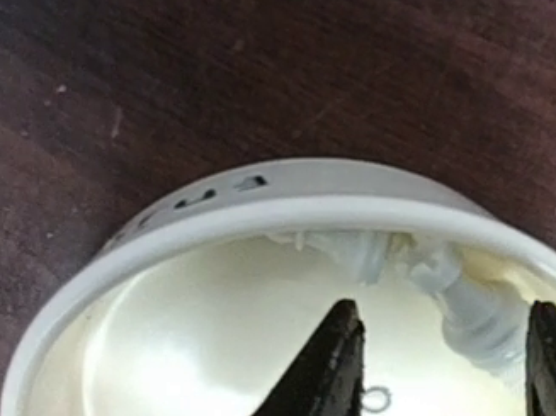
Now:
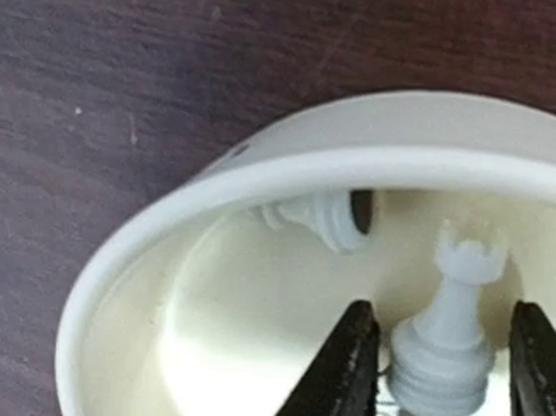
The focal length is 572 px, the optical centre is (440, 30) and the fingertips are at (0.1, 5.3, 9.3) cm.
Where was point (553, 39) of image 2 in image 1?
[500, 142]
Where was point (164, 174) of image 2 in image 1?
[135, 173]
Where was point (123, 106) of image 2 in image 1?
[114, 98]
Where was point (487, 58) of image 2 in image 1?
[449, 145]
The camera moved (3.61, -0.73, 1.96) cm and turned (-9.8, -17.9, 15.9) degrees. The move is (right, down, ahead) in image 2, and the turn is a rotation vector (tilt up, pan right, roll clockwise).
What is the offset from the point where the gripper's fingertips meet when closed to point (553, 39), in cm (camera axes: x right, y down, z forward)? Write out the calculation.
In image 1: (500, 142)
Lens distortion: small
Corrected for the turn = (500, 142) rotated by (9.8, 17.9, -15.9) degrees = (706, 1)
Parallax in x = 706 - 553 = 153 px
Pixels from centre = 706 - 440 = 266 px
Depth = (focal length * move right - pixels from centre * move ahead) / parallax = (572 * 3.61 - 266 * 1.96) / 153 = (2064.92 - 521.36) / 153 = 1543.56 / 153 = 10.1 cm
Right of the camera = (x - centre x) * depth / focal length = (553 - 440) * 10.1 / 572 = 2.0 cm
Down from the camera = (y - centre y) * depth / focal length = (39 - 30) * 10.1 / 572 = 0.2 cm
Offset = (right, down, depth) - fingertips = (2.0, 0.2, 10.1) - (0.1, 5.3, 9.3) = (1.9, -5.1, 0.8) cm
Between the fingers? no
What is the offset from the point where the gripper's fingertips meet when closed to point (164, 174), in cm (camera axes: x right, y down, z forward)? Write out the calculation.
In image 1: (135, 173)
Lens distortion: large, but it has little effect on this depth
Corrected for the turn = (135, 173) rotated by (9.8, 17.9, -15.9) degrees = (372, 109)
Parallax in x = 372 - 164 = 208 px
Pixels from centre = 372 - 440 = -68 px
Depth = (focal length * move right - pixels from centre * move ahead) / parallax = (572 * 3.61 - (-68) * 1.96) / 208 = (2064.92 - (-133.28)) / 208 = 2198.2 / 208 = 10.6 cm
Right of the camera ~ -5.7 cm
Down from the camera ~ 2.9 cm
Offset = (right, down, depth) - fingertips = (-5.7, 2.9, 10.6) - (0.1, 5.3, 9.3) = (-5.8, -2.4, 1.3) cm
Between the fingers? no
